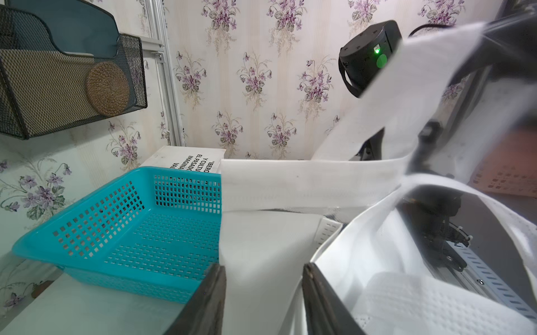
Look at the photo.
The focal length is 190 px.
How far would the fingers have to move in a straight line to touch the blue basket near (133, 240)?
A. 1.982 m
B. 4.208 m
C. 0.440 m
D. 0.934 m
C. 0.440 m

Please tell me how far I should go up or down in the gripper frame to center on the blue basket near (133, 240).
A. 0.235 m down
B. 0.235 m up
A. 0.235 m down

